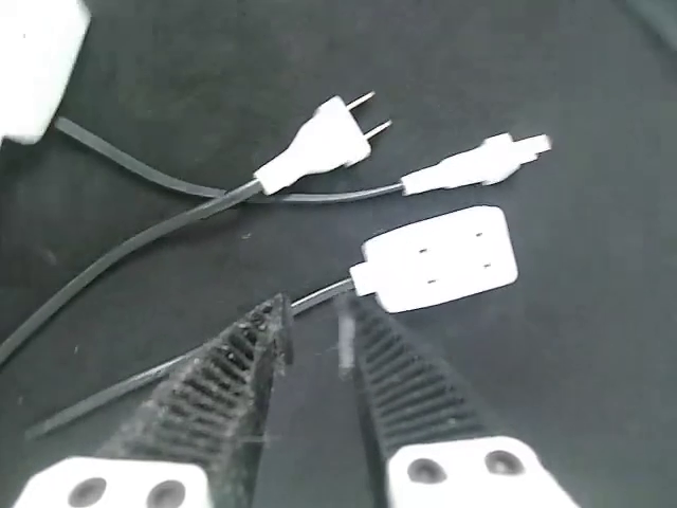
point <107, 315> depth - 17 cm.
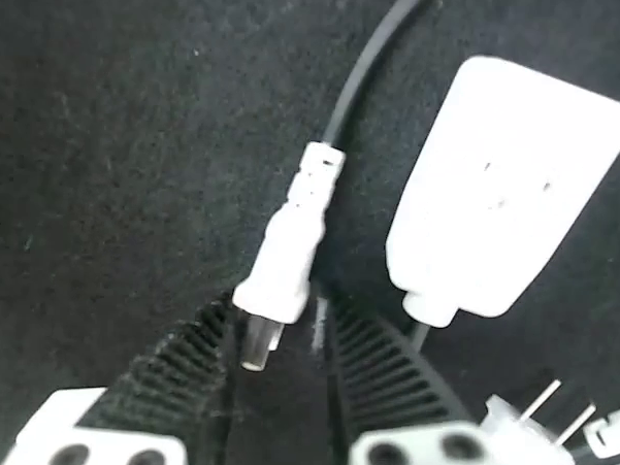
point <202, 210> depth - 12 cm.
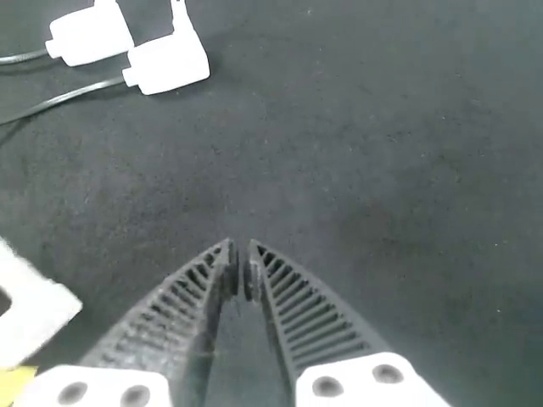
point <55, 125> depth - 26 cm.
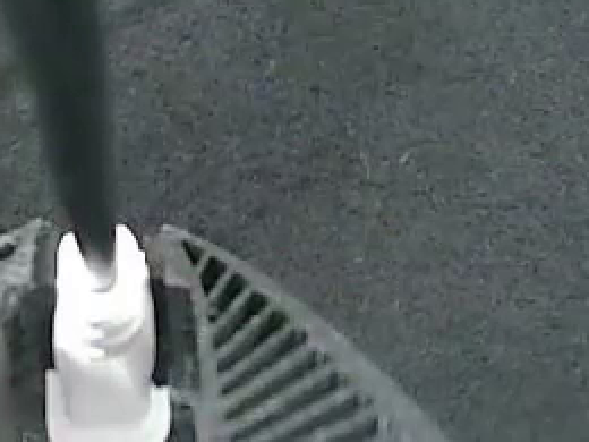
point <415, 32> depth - 25 cm.
